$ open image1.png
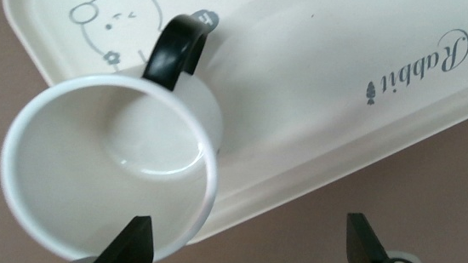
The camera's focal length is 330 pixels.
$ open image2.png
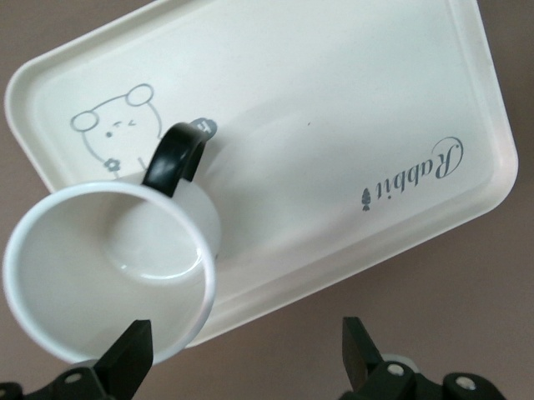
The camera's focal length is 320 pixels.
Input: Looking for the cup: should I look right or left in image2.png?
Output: left
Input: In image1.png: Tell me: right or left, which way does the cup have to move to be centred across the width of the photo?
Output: right
